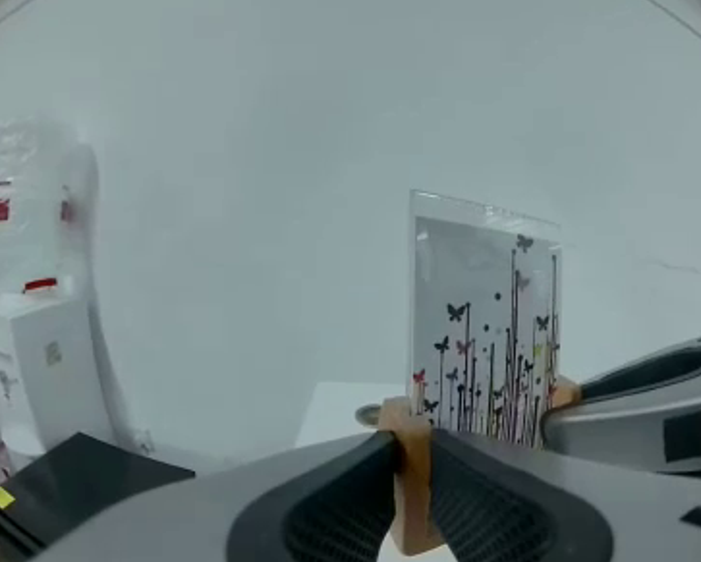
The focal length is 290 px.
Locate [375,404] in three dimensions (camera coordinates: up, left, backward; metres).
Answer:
(-0.214, -0.039, -0.482)

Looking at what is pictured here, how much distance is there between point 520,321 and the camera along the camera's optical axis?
11.0cm

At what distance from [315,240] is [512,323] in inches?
25.36

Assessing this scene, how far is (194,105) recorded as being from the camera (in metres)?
0.70

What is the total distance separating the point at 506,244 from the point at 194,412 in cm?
100.1

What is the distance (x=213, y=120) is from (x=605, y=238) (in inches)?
44.94

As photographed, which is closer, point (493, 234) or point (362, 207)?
point (493, 234)

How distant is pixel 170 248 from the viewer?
2.503ft

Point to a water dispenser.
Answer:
(33,275)

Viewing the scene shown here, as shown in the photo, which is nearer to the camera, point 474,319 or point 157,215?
point 474,319

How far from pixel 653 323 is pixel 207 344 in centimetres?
142.4

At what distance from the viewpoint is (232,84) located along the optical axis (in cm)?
68.6

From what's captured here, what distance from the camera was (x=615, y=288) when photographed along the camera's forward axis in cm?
66.3

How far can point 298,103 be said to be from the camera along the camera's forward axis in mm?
679

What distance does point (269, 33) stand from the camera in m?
0.66

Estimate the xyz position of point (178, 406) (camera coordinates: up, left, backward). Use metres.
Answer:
(-0.381, 0.546, -0.835)

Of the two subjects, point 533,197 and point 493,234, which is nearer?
point 493,234

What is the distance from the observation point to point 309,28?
0.65 m
